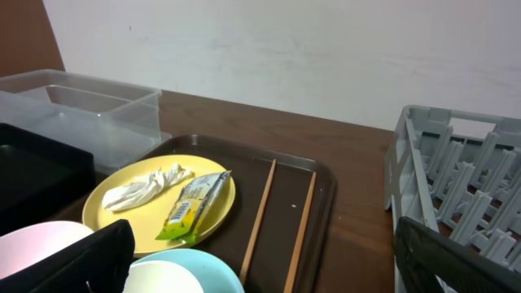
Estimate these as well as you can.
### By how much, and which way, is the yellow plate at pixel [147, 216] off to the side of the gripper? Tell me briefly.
Probably 13.9cm to the left.

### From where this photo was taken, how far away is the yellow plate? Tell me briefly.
Depth: 33.0cm.

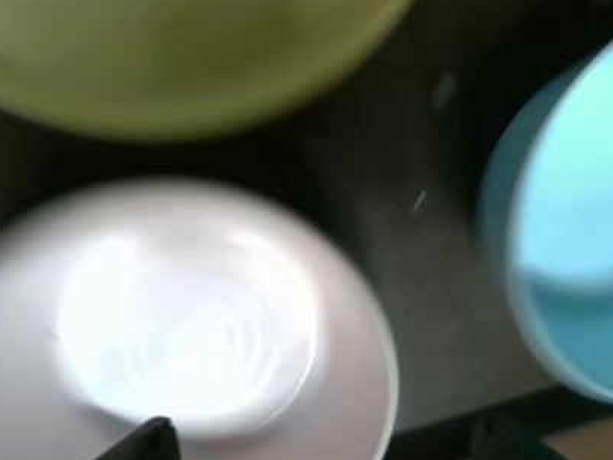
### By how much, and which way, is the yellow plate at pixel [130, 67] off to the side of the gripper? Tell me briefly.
Probably 5.9cm to the left.

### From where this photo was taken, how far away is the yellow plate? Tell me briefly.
Depth: 15.2cm.

